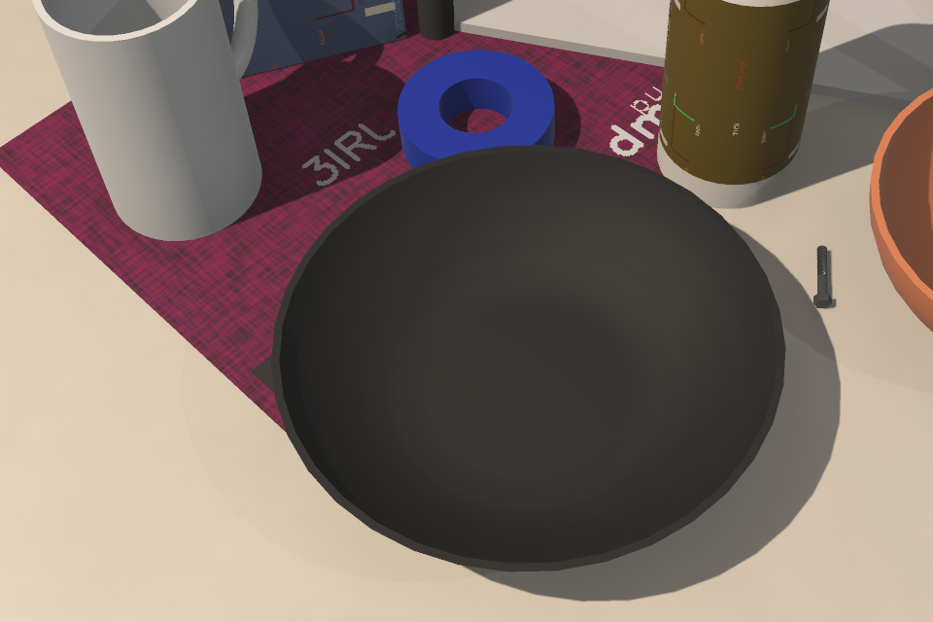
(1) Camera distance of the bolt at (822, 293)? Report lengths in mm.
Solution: 553 millimetres.
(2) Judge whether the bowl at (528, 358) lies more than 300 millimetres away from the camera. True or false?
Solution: True.
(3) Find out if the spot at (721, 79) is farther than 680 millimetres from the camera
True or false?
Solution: False.
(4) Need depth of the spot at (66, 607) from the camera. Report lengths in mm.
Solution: 499 millimetres.
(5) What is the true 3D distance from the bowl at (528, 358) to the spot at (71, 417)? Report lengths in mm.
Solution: 178 millimetres.
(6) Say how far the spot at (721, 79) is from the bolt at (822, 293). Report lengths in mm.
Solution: 95 millimetres.
